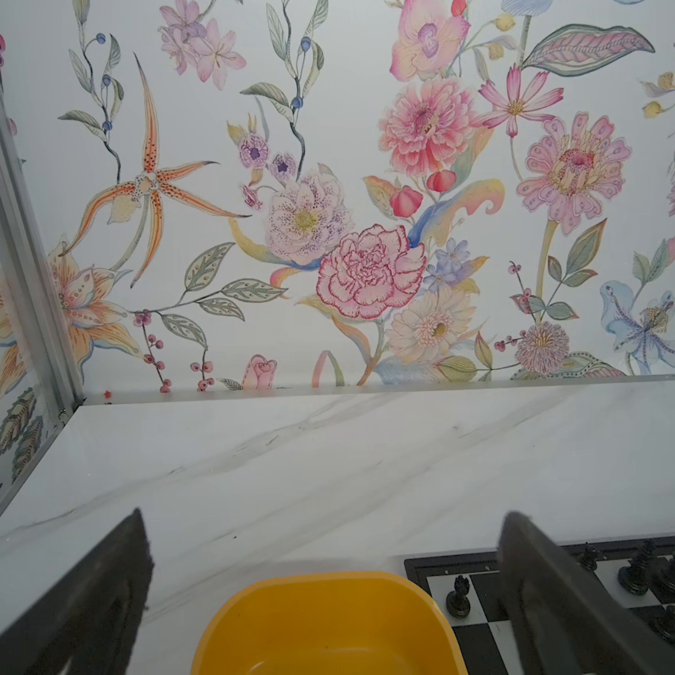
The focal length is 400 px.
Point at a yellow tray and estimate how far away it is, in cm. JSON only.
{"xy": [340, 622], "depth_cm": 29.1}
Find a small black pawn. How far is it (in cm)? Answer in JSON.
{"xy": [458, 605], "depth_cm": 30.3}
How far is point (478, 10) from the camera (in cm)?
45.9
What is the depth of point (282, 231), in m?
0.536
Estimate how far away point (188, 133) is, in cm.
47.9
